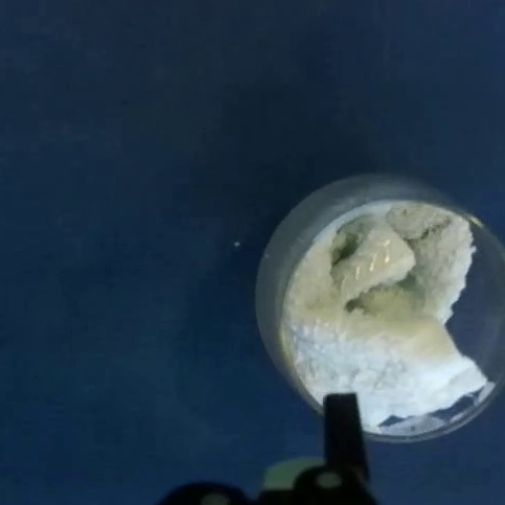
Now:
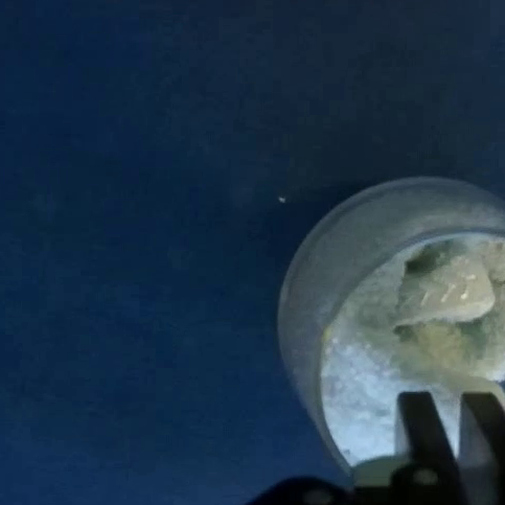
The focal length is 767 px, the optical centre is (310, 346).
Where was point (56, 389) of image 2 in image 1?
[112, 464]
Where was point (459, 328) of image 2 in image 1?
[400, 288]
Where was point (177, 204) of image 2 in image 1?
[155, 279]
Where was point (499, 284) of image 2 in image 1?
[415, 241]
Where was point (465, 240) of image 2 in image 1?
[372, 217]
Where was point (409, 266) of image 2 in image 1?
[337, 253]
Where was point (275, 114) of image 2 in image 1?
[206, 179]
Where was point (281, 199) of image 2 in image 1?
[236, 244]
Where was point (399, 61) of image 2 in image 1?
[287, 101]
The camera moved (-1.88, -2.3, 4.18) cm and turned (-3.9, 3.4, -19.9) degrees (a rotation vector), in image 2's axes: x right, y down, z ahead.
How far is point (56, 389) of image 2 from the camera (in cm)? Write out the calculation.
Same point in image 1: (112, 464)
Lens distortion: small
With the camera's turn undone = (112, 464) rotated by (3.9, -3.4, 19.9) degrees = (45, 331)
Shift in y = 331 − 389 = -58 px
Pixels from centre = 331 − 346 = -15 px
Depth = (focal length × move down − pixels from centre × move ahead) ÷ shift = (767 × (-2.3) − (-15) × 4.18) ÷ (-58) = (-1764.1 − (-62.7)) ÷ (-58) = -1701.4 ÷ (-58) = 29.3 cm
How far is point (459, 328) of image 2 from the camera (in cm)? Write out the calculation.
Same point in image 1: (400, 288)
Lens distortion: small
With the camera's turn undone = (400, 288) rotated by (3.9, -3.4, 19.9) degrees = (379, 263)
Shift in x = 379 − 459 = -80 px
Pixels from centre = 379 − 310 = 69 px
Depth = (focal length × move right − pixels from centre × move ahead) ÷ shift = (767 × (-1.88) − 69 × 4.18) ÷ (-80) = (-1441.96 − 288.42) ÷ (-80) = -1730.38 ÷ (-80) = 21.6 cm
